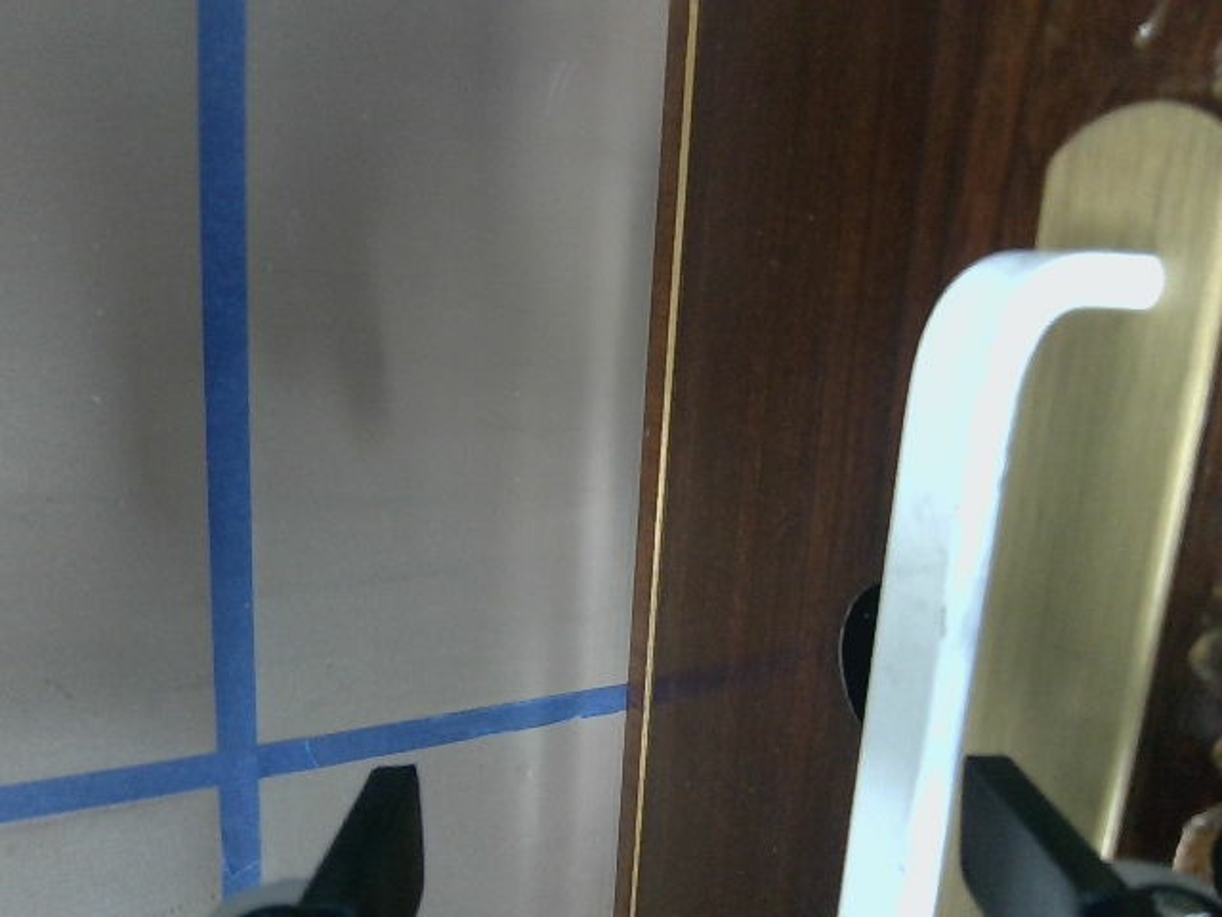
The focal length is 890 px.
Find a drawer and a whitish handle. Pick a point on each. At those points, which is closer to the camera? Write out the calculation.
Drawer: at (764, 383), depth ≈ 21.8 cm
Whitish handle: at (925, 572), depth ≈ 12.1 cm
Comparison: 12.1 < 21.8
Closer: whitish handle
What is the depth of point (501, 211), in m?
0.24
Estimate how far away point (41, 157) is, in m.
0.19
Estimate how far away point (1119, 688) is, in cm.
12.9
